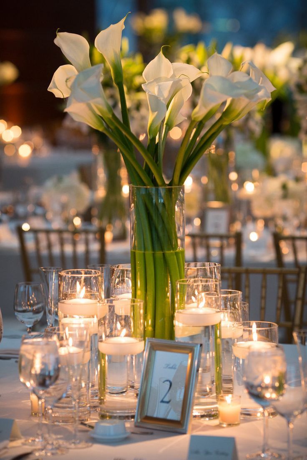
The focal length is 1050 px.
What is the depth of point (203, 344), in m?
1.809
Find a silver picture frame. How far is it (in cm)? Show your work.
Pixel: (167, 385)
Endpoints: (160, 429), (174, 341)
Size in pixels = sqrt((174 - 160)^2 + (429 - 341)^2) = 89 px
True size ≈ 14.9 cm
Distance from the camera = focal length * true size / size in pixels = 1050 * 14.9 / 89 = 175.8 cm
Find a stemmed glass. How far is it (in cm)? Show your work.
Pixel: (75, 372)
Endpoints: (75, 447), (78, 324)
Size in pixels = sqrt((78 - 75)^2 + (447 - 324)^2) = 123 px
True size ≈ 20.1 cm
Distance from the camera = focal length * true size / size in pixels = 1050 * 20.1 / 123 = 171.6 cm
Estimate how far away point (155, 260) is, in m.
1.873
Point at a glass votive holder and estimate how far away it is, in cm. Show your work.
Pixel: (120, 356)
Endpoints: (117, 417), (122, 298)
Size in pixels = sqrt((122 - 117)^2 + (417 - 298)^2) = 119 px
True size ≈ 20.6 cm
Distance from the camera = focal length * true size / size in pixels = 1050 * 20.6 / 119 = 181.8 cm
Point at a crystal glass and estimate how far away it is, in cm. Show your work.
Pixel: (204, 333)
Endpoints: (195, 279), (210, 417)
Size in pixels = sqrt((210 - 195)^2 + (417 - 279)^2) = 139 px
True size ≈ 24.1 cm
Distance from the camera = focal length * true size / size in pixels = 1050 * 24.1 / 139 = 182.1 cm
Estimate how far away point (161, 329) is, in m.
1.881
